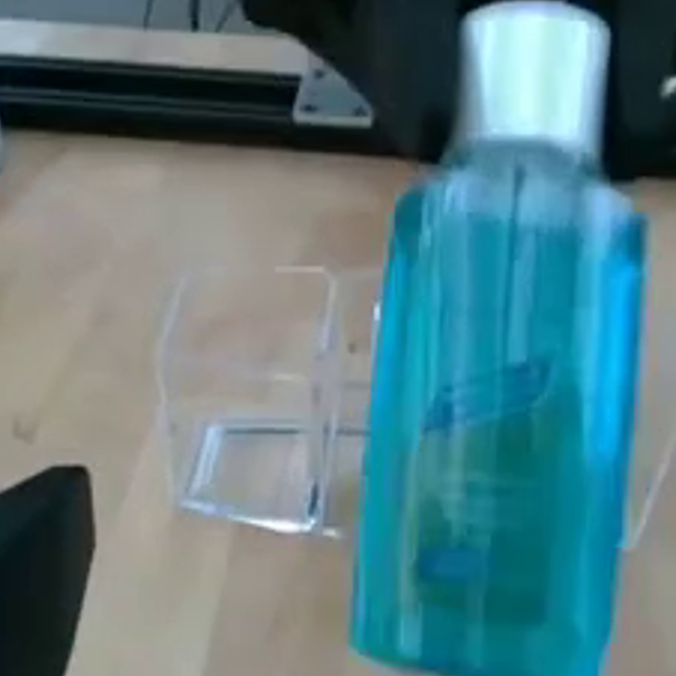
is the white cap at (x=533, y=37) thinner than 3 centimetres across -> Yes.
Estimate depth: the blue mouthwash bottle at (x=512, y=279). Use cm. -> Approx. 12.0 centimetres.
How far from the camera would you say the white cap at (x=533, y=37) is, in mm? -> Approx. 128 millimetres.
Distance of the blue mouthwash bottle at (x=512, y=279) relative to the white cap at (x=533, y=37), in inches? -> Approx. 1.3 inches.
